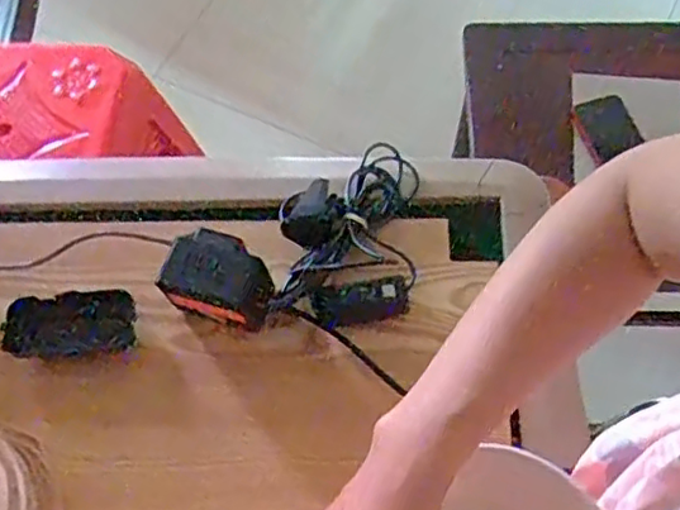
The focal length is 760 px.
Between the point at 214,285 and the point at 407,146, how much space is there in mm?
964

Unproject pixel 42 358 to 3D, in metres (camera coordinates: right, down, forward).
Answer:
(-0.250, 0.087, 0.643)

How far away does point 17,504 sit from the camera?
22.42 inches

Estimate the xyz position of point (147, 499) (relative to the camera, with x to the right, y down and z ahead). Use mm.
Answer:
(-150, 191, 600)

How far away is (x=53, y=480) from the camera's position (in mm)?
609

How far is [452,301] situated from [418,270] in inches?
1.55

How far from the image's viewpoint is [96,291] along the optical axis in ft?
2.14

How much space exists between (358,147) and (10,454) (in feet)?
3.51

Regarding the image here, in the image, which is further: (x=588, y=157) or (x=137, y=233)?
(x=588, y=157)

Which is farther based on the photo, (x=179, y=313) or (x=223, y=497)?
(x=179, y=313)

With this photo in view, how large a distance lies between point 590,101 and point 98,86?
67.1 centimetres

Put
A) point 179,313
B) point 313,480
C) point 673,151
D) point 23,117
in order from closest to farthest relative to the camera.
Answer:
point 673,151, point 313,480, point 179,313, point 23,117

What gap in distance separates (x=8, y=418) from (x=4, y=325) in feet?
0.25

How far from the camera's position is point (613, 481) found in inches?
20.51

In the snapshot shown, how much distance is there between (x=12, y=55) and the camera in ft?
3.42

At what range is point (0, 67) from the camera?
103.0 cm

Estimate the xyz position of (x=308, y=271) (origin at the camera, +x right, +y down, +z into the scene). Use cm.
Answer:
(-2.6, 1.3, 62.8)

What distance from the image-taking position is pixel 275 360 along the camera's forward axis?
62.6 cm

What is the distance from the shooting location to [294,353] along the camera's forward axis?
2.041 ft

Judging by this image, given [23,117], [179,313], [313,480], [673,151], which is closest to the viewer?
[673,151]

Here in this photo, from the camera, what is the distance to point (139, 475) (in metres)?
0.61

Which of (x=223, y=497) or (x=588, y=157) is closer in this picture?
(x=223, y=497)

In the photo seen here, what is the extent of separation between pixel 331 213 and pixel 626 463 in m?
0.30
